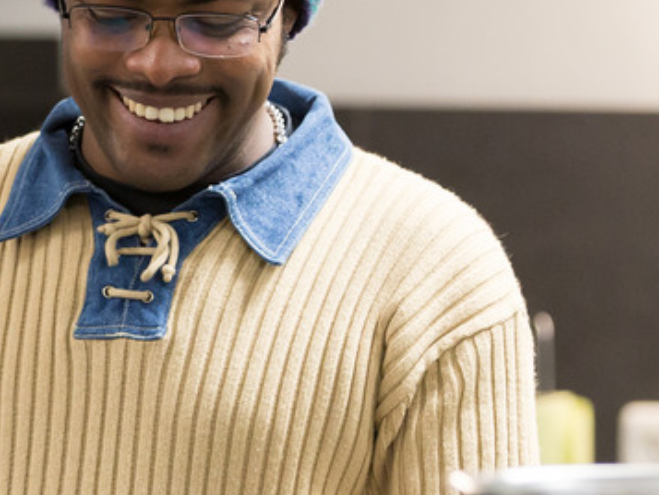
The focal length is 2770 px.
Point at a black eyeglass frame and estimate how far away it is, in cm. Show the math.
Location: (178, 23)
Opposite edges: (61, 19), (270, 26)
Size in pixels = √((270 - 61)² + (26 - 19)²) = 209 px
Real size ≈ 13.9 cm
Depth = focal length × real size / size in pixels = 2770 × 13.9 / 209 = 184.2 cm
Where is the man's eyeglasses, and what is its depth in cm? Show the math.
Location: (185, 28)
Opposite edges: (69, 26), (264, 32)
Size in pixels = √((264 - 69)² + (32 - 26)²) = 195 px
Real size ≈ 13.0 cm
Depth = focal length × real size / size in pixels = 2770 × 13.0 / 195 = 184.7 cm
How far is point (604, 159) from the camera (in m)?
3.670
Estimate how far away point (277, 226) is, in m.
1.891
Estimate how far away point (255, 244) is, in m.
1.871
